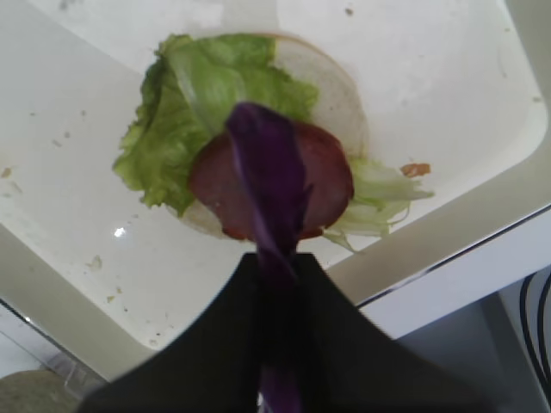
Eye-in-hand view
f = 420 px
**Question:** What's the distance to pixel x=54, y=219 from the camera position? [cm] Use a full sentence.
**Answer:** The distance between the lens and pixel x=54, y=219 is 19.5cm.

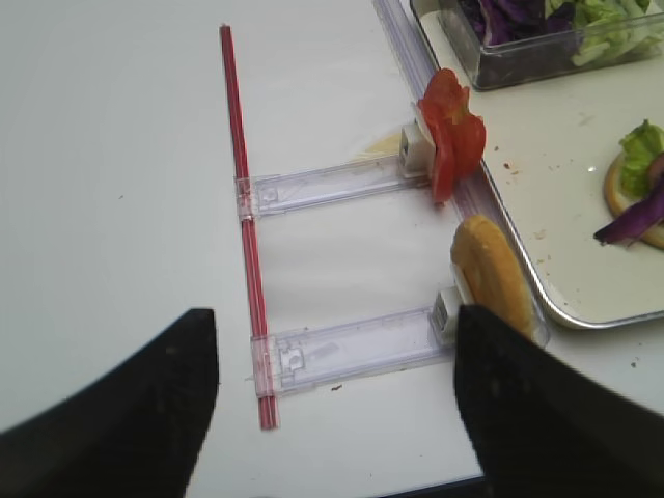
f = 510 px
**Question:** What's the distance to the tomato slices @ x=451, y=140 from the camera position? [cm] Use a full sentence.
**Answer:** The distance between the lens and the tomato slices @ x=451, y=140 is 37.1cm.

